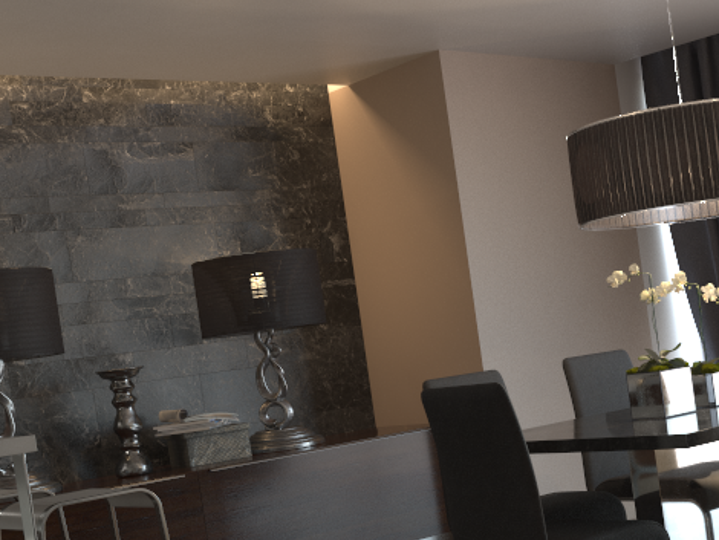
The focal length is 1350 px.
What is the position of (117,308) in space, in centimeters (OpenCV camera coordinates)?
(-112, 19, 660)

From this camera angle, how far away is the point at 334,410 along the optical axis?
719 cm

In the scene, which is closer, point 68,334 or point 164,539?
point 164,539

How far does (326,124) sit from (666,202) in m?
3.54

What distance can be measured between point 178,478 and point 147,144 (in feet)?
5.79

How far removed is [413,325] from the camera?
22.9 feet

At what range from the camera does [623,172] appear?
164 inches

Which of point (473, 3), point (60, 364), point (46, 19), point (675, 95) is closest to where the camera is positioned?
point (46, 19)

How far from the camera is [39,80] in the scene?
258 inches

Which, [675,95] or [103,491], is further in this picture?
[675,95]

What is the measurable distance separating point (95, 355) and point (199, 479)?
93cm

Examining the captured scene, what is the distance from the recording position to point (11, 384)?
627 cm

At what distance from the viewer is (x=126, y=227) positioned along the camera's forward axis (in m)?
6.68

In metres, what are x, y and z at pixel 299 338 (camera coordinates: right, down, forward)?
(-0.31, 0.36, 7.13)

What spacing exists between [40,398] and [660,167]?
3.36 metres

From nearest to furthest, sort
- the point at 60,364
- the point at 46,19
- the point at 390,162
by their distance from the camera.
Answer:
the point at 46,19 < the point at 60,364 < the point at 390,162

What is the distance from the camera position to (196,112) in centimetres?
698

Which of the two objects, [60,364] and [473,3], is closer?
[473,3]

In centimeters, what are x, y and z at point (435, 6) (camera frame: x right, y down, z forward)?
(33, -111, 581)

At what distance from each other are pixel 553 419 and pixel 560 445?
2936 millimetres

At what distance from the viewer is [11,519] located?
12.9ft

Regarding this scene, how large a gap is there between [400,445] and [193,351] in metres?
1.12

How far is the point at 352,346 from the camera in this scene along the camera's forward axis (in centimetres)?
731
